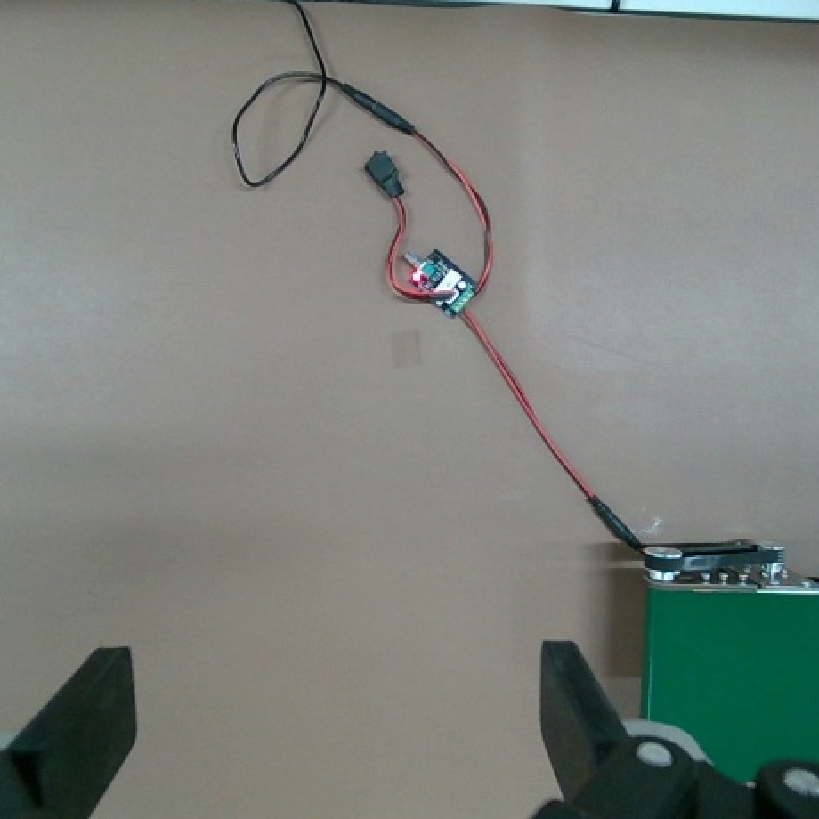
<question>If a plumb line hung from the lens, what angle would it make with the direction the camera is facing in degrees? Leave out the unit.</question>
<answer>4</answer>
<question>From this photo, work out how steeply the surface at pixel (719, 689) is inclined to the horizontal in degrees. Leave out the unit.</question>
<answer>2</answer>
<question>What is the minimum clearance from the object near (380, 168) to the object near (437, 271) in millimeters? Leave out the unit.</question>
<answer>52</answer>
